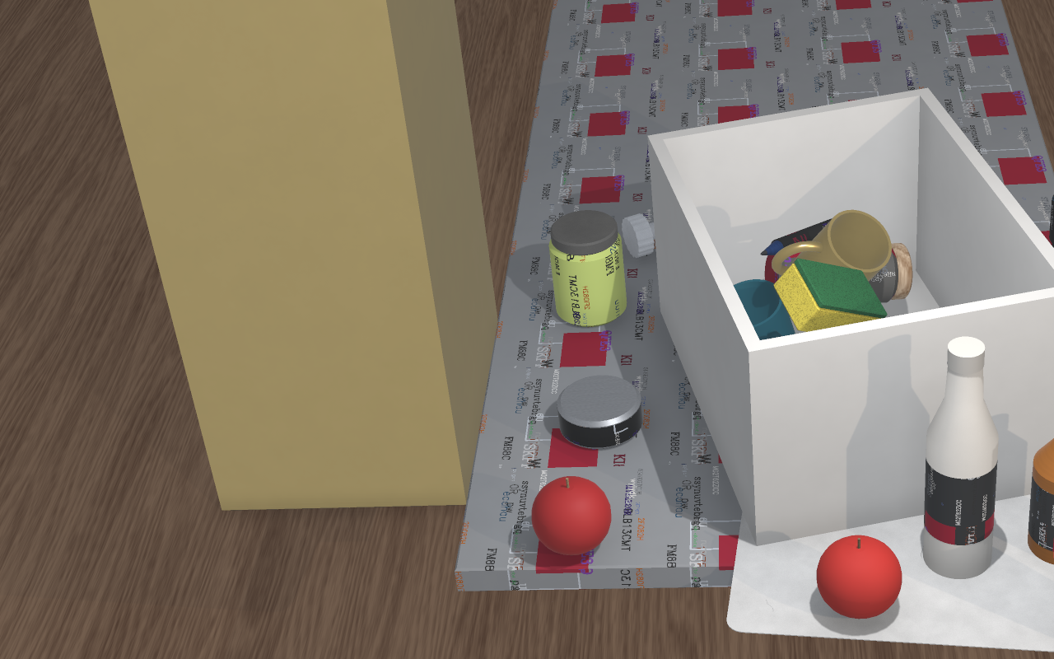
the can at column 599, row 412 → the bottle at column 961, row 469 length - 40 centimeters
point column 885, row 196 depth - 193 centimeters
depth at the bottle at column 961, row 469 - 152 centimeters
